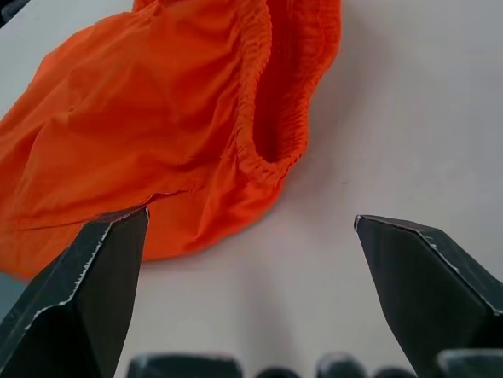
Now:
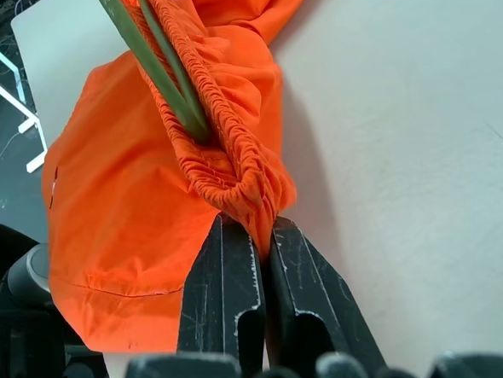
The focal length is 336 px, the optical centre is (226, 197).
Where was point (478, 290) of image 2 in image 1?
out of view
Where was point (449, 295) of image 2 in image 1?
out of view
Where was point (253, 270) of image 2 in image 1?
on the gripper
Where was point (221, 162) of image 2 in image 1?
moved
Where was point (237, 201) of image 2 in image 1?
moved
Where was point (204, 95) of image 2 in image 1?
moved
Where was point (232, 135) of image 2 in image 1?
moved
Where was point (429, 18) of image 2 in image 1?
out of view
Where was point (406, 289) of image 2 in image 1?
out of view
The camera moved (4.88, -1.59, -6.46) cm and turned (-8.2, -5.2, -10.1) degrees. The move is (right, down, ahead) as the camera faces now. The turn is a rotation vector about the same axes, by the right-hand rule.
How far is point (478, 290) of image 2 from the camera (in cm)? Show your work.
In image 1: out of view, so can't triangulate
Depth by eye ≈ 16.3 cm
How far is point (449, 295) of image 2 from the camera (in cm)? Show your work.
In image 1: out of view, so can't triangulate
Depth by eye ≈ 16.7 cm
